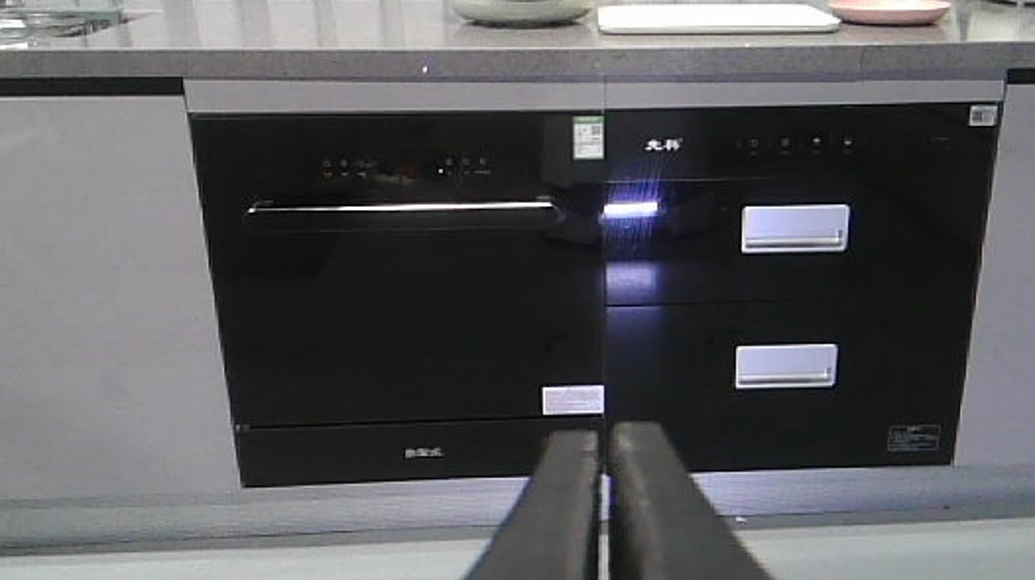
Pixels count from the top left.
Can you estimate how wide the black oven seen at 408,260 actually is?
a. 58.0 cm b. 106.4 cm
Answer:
a.
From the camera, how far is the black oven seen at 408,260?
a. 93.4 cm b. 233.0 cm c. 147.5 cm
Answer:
c.
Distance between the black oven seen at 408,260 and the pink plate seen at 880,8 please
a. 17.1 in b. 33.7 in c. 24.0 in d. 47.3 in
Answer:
b.
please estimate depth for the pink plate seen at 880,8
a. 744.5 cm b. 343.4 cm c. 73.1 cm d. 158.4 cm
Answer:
d.
